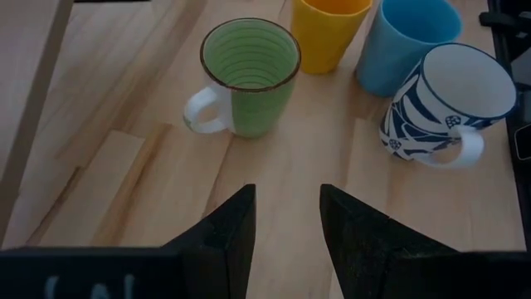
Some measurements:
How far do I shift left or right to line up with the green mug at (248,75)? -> left 3 centimeters
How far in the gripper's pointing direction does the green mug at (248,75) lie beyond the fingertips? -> 20 centimeters
